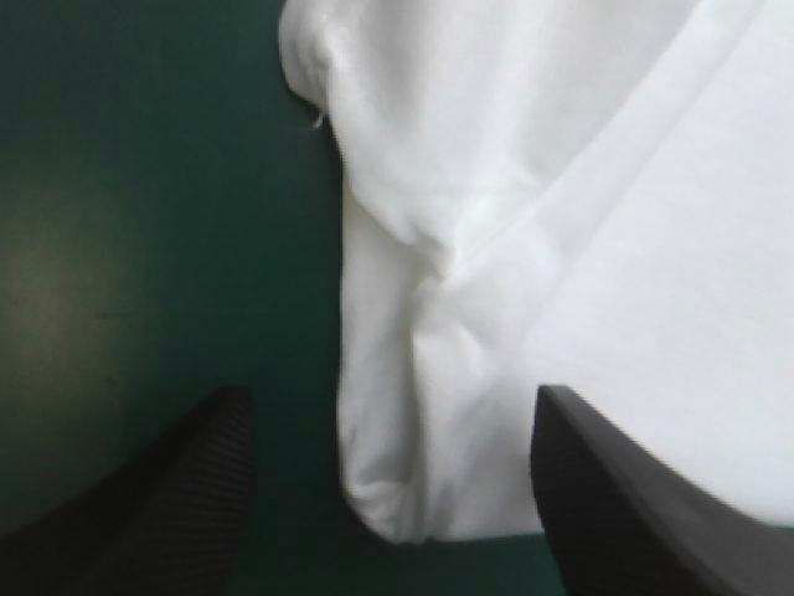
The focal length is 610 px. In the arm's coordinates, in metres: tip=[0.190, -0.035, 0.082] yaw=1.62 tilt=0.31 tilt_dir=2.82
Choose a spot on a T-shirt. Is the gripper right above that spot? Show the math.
T-shirt: pixel (568, 183)
Going straight down, the gripper lands at: (396, 420)
Error right in the image ≈ 0.037 m
Error up in the image ≈ 0.047 m
Image right, in the arm's axes = (cos(yaw), sin(yaw)) = (cos(1.62), sin(1.62)) = (-0.049, 0.999)
Image up, in the arm's axes = (-sin(yaw), cos(yaw)) = (-0.999, -0.049)
Move = error right * image right + error up * image up = 0.037 * (-0.049, 0.999) + 0.047 * (-0.999, -0.049) = (-0.049, 0.035) m
Goal = tip + move = (0.190, -0.035) + (-0.049, 0.035) = (0.141, 0.000) m
Length of the move = sqrt((-0.049)^2 + 0.035^2) = 0.060 m
Lined up (within 0.02 m)? 0.060 >= 0.02, so no
